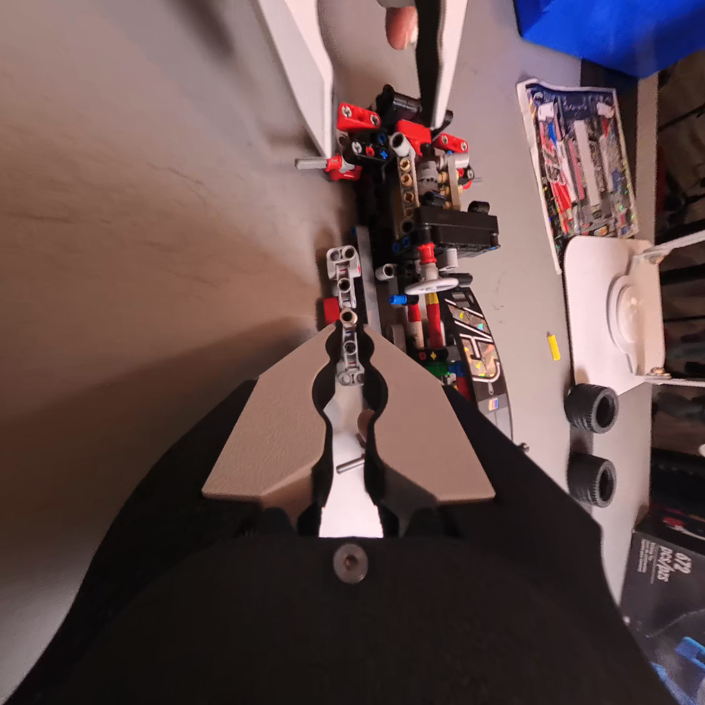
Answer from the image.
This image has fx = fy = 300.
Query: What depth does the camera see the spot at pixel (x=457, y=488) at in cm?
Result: 6.5 cm
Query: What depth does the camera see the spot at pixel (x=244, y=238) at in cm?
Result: 14.3 cm
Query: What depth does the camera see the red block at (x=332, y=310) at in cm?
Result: 15.4 cm
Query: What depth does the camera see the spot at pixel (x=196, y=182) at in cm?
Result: 13.4 cm
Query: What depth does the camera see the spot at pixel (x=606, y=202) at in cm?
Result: 32.6 cm
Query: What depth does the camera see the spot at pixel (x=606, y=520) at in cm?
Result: 31.5 cm
